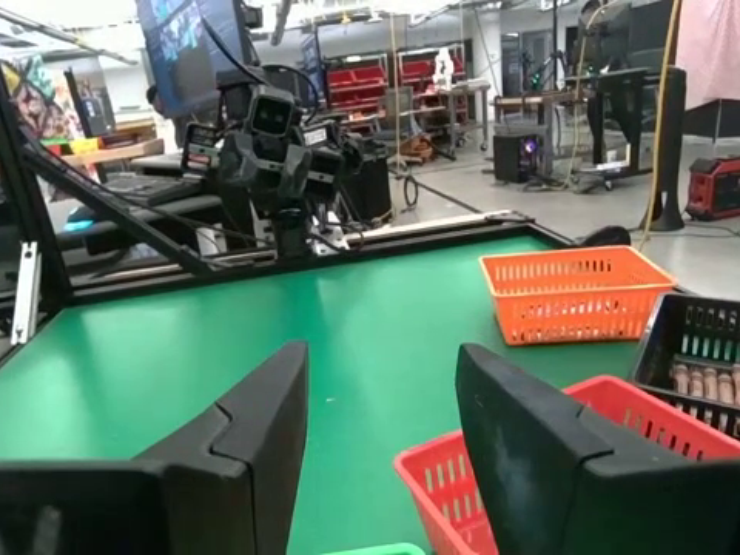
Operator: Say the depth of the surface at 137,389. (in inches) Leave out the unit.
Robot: 20.1
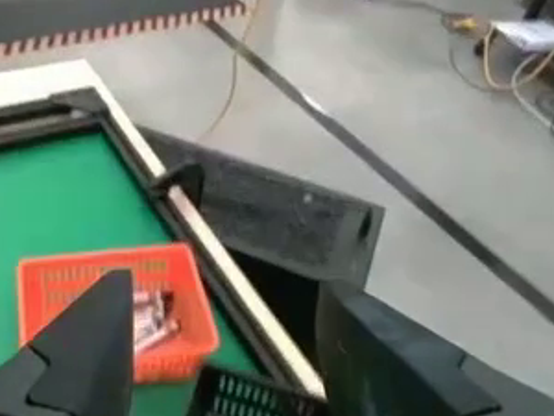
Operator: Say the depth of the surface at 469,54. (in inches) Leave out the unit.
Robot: 120.5
